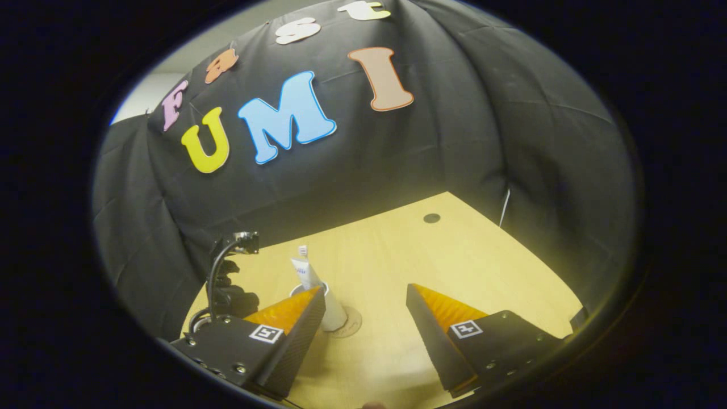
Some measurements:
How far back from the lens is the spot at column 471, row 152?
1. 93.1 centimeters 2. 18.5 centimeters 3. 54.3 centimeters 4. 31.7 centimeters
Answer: 3.
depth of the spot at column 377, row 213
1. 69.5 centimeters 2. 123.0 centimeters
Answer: 1.
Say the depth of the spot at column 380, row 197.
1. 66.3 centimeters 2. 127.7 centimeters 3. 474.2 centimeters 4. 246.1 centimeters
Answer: 1.
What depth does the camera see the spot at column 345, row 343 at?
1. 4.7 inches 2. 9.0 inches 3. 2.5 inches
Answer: 2.
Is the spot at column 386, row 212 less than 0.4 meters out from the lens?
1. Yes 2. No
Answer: 2.
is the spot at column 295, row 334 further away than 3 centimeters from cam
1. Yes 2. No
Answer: 1.
